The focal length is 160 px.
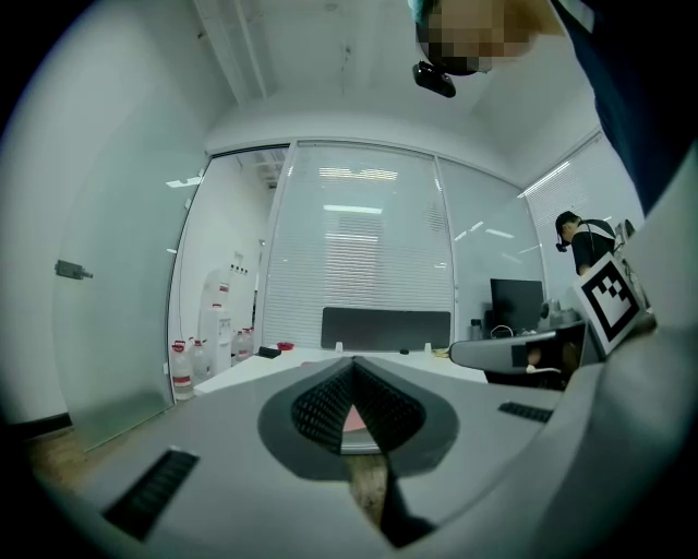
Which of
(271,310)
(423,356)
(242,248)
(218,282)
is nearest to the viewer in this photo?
(423,356)

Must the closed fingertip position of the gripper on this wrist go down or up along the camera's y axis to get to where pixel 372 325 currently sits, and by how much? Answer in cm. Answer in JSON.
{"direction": "down", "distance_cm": 21.2}

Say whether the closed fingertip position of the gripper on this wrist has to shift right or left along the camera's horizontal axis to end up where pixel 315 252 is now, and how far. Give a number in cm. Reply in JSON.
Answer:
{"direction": "left", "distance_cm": 22.6}

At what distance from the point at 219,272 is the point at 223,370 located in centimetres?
122.1

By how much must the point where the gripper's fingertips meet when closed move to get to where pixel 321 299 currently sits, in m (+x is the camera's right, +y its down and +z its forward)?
(-0.182, 0.066, 0.859)

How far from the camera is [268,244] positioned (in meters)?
1.00

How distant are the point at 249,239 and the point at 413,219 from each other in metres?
2.70

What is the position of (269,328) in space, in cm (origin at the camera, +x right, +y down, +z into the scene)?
(-49.1, 29.5, 92.6)

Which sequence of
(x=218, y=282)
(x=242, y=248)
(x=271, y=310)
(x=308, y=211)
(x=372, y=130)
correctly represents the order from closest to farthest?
(x=271, y=310) → (x=308, y=211) → (x=372, y=130) → (x=218, y=282) → (x=242, y=248)

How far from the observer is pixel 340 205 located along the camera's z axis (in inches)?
42.49

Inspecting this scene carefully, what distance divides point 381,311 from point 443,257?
0.59 m

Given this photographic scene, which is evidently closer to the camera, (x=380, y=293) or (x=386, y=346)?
(x=386, y=346)

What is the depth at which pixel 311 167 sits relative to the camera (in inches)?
44.44

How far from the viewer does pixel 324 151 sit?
1167 millimetres

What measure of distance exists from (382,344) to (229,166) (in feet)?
9.24

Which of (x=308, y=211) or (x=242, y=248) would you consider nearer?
(x=308, y=211)

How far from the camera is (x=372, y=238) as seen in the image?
1.05m

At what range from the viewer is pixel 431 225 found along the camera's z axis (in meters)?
1.09

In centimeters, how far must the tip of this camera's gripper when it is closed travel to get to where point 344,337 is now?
84.1

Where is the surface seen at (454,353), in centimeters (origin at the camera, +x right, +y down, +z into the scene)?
(10.4, 7.3, 14.0)

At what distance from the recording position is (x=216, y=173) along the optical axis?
1.49 m

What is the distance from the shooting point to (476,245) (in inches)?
42.64

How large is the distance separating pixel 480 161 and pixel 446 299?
64.27 inches

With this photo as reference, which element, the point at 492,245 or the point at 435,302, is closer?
the point at 435,302

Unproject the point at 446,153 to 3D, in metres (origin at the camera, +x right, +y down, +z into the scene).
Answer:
(0.939, -1.235, 1.233)

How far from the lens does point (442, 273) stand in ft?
3.39

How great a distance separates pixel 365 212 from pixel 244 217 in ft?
7.71
